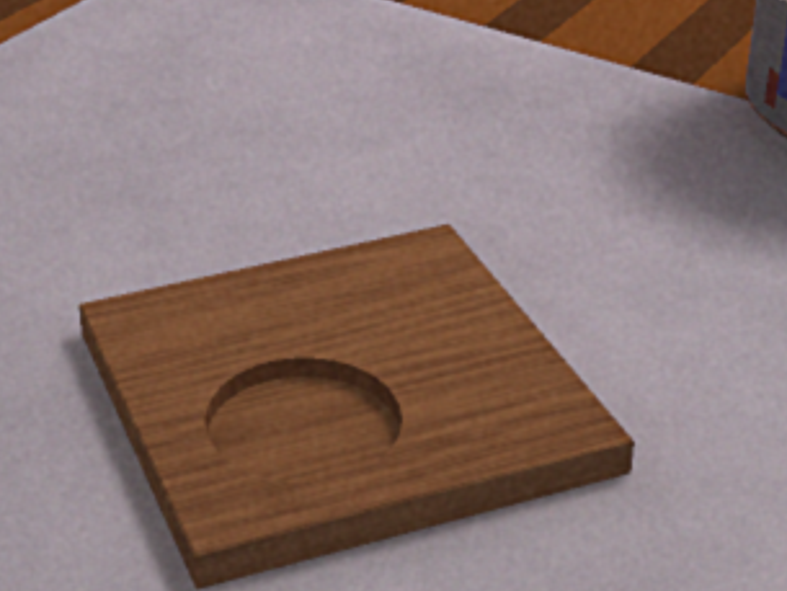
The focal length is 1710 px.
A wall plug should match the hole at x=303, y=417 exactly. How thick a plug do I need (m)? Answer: ~0.043 m
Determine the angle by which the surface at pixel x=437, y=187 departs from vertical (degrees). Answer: ~90°
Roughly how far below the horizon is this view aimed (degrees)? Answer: ~35°
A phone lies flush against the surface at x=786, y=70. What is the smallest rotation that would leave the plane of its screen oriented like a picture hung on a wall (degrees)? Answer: ~0°
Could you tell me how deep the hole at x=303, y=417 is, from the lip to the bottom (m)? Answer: ~0.005 m
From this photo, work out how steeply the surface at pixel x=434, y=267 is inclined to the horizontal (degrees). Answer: ~0°
